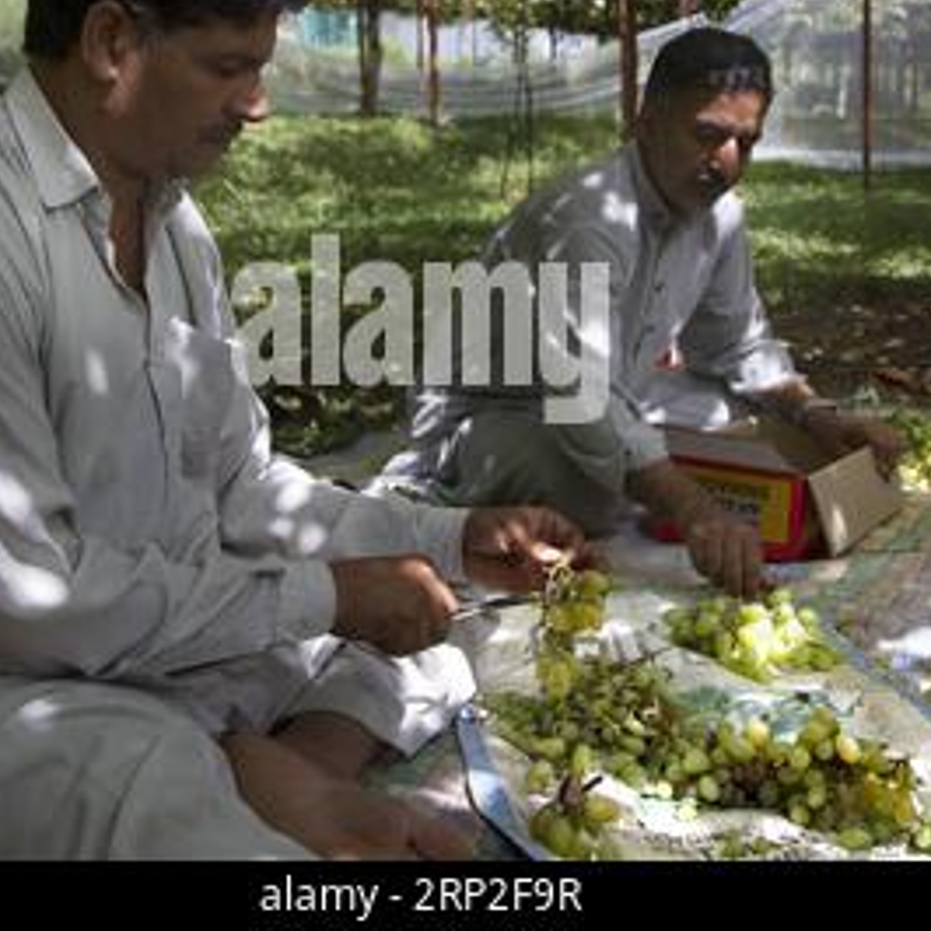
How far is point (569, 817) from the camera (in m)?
2.34
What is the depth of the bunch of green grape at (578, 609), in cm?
284.8
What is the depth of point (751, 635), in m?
3.00
